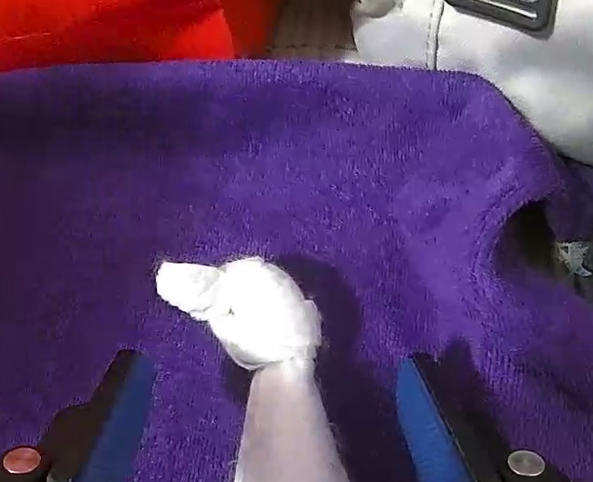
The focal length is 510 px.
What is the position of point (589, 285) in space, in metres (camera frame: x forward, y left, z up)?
(0.142, -0.092, -0.014)

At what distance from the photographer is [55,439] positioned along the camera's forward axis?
0.078 m

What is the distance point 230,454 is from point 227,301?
0.140 ft

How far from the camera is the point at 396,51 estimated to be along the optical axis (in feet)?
0.522

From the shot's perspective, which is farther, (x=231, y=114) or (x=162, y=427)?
(x=231, y=114)

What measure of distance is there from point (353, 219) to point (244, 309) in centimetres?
4.4

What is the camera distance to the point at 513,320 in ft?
0.350

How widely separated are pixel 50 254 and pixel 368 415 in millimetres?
120

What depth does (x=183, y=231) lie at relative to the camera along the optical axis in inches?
6.45

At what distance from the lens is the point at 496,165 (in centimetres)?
12.3

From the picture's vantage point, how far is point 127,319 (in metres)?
0.153

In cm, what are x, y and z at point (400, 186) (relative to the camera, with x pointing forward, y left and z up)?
(15.0, -3.1, 1.6)

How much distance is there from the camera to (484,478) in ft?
0.240

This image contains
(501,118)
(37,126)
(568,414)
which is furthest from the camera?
(37,126)

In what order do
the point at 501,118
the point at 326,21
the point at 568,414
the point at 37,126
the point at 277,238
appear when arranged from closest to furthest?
the point at 568,414
the point at 501,118
the point at 277,238
the point at 37,126
the point at 326,21

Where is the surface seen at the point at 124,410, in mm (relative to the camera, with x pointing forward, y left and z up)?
(93, 33, -34)

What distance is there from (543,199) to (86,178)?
0.153 metres

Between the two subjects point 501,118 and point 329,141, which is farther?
point 329,141

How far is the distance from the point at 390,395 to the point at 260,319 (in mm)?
41

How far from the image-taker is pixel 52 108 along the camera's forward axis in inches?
6.81

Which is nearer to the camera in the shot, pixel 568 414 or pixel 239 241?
pixel 568 414

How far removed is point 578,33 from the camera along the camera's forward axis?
0.120 m

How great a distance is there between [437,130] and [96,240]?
0.117 meters
